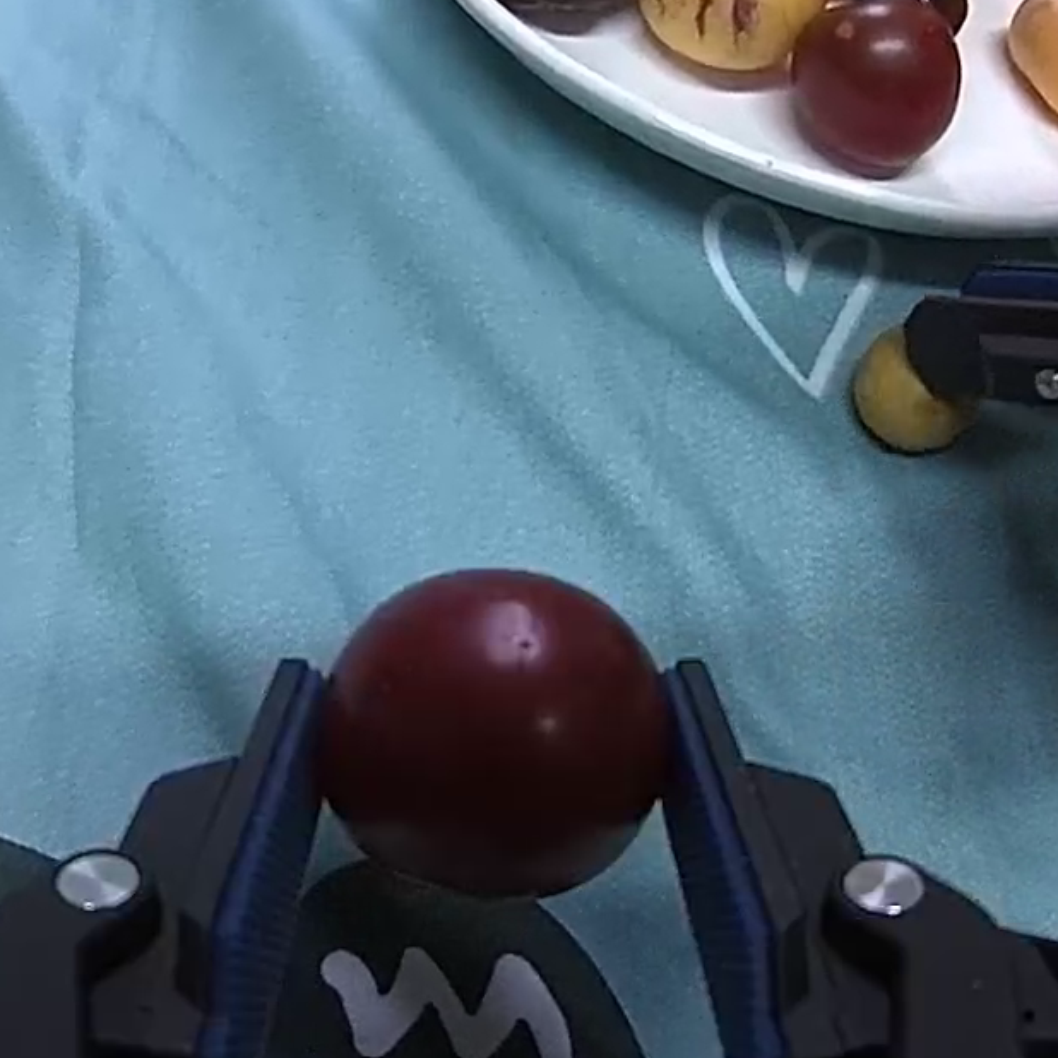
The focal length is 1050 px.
Input: If a line-scan sensor read this frame column by column starting from the left edge, which would it capture first, the dark red plum or the small fruit at x=899, y=394?
A. the dark red plum B. the small fruit
Output: A
Input: If the camera may only move in a straight line, which of the dark red plum or the small fruit at x=899, y=394 is the longer trip to bump?
A. the dark red plum B. the small fruit
Output: B
Input: If the dark red plum started tipping sideways toward the small fruit at x=899, y=394, which side of the dark red plum, left or right as the camera sees it, would need a brace?
A. right B. left
Output: A
Input: If the screen darkens row by row starting at the bottom, which of the dark red plum or the small fruit at x=899, y=394 goes dark first?
A. the dark red plum B. the small fruit
Output: A
Input: In the OpenGL convention, where the camera looks down the negative z axis, which object has the more negative z value, the dark red plum or the small fruit at x=899, y=394?
A. the small fruit B. the dark red plum
Output: A
Input: Cropping in from just one edge, from which edge, top or bottom, would the dark red plum survive longer than the small fruit at x=899, y=394?
A. top B. bottom
Output: A
